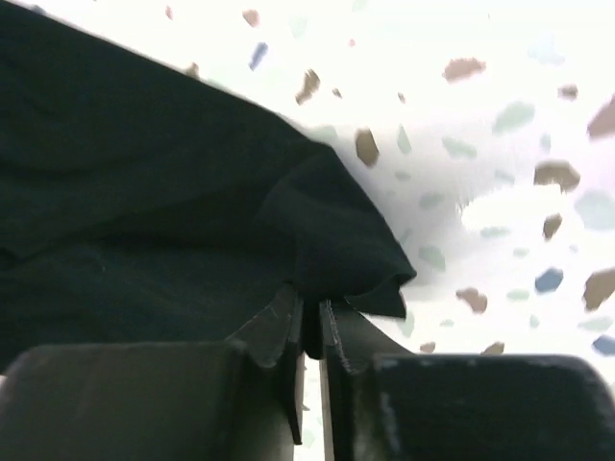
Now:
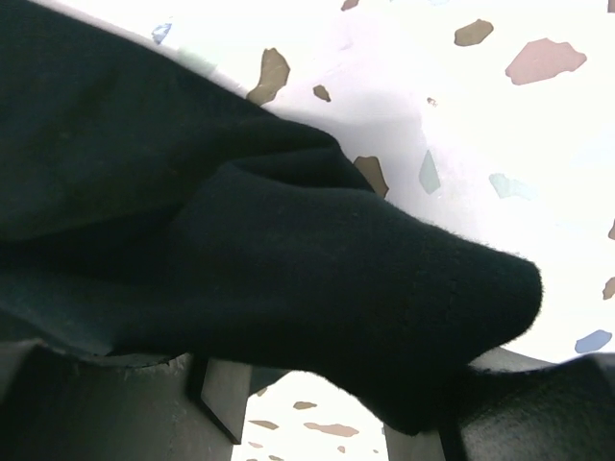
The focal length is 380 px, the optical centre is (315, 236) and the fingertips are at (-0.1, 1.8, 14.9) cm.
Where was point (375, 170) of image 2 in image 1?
[369, 139]
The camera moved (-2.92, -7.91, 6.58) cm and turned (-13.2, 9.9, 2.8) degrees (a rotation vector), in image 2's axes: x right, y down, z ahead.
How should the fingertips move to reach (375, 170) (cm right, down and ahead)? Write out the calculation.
In image 1: (369, 139)
Lens distortion: small
Without the rotation = (369, 139) rotated by (13.2, -9.9, -2.8) degrees = (297, 38)
Shift in y = 38 − 170 = -132 px
Pixels from centre = 38 − 236 = -198 px
Depth = (focal length × move down − pixels from centre × move ahead) / shift = (380 × (-7.91) − (-198) × 6.58) / (-132) = (-3005.8 − (-1302.84)) / (-132) = -1702.96 / (-132) = 12.9 cm
Right of the camera = (x − centre x) × depth / focal length = (375 − 315) × 12.9 / 380 = 2.0 cm
Down from the camera = (y − centre y) × depth / focal length = (170 − 236) × 12.9 / 380 = -2.2 cm
Offset = (right, down, depth) − fingertips = (2.0, -2.2, 12.9) − (-0.1, 1.8, 14.9) = (2.1, -4.0, -2.0) cm
Is that point where the fingertips would close? no
